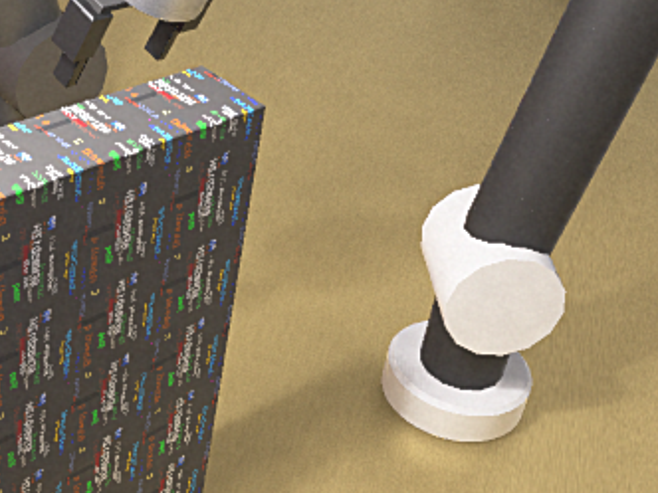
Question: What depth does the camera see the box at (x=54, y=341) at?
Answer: 670 mm

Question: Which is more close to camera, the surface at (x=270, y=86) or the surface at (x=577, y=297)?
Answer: The surface at (x=577, y=297)

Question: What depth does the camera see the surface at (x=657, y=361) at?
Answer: 1118 mm

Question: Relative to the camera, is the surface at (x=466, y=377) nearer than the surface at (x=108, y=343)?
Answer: Nope

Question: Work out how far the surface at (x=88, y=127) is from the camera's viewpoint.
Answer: 652 mm

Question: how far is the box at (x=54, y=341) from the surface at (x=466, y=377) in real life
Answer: 399 mm

